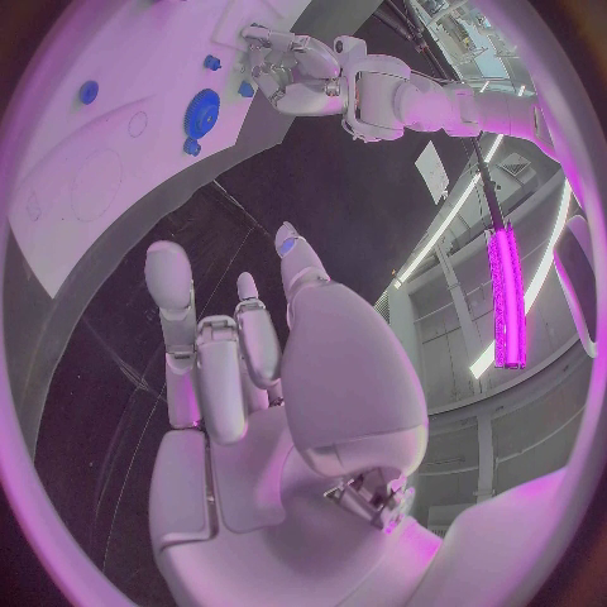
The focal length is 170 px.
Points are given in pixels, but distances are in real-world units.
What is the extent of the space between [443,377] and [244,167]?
10.329 ft

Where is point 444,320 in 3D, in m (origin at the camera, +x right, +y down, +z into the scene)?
(2.481, 0.239, 2.233)

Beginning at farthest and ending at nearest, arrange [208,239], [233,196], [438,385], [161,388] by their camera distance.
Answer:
[438,385] → [233,196] → [208,239] → [161,388]

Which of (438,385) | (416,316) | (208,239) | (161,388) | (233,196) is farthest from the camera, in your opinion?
(416,316)

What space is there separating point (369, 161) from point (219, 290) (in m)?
1.02

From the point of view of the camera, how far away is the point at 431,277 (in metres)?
2.54

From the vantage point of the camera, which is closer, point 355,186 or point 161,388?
point 161,388

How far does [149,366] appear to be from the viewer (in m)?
0.50

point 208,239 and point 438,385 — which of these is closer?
point 208,239

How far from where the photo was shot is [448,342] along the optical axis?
2084 mm

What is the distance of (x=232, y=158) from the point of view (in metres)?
0.36

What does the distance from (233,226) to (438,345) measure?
3.16 m

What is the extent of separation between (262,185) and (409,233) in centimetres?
100.4

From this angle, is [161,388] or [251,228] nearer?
[161,388]

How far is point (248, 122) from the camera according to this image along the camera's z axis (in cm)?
29.7

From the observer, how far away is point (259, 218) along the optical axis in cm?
97.6

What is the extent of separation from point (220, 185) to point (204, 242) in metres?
0.34

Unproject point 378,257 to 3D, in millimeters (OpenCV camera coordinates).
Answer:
(562, -252, 1083)

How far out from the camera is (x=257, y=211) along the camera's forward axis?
95.9 cm

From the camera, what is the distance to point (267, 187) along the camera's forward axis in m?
0.90

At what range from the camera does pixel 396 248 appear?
3.453 ft

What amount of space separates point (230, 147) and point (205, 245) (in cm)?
52.8

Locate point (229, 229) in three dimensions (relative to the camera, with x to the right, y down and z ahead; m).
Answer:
(-0.366, -0.318, 0.845)
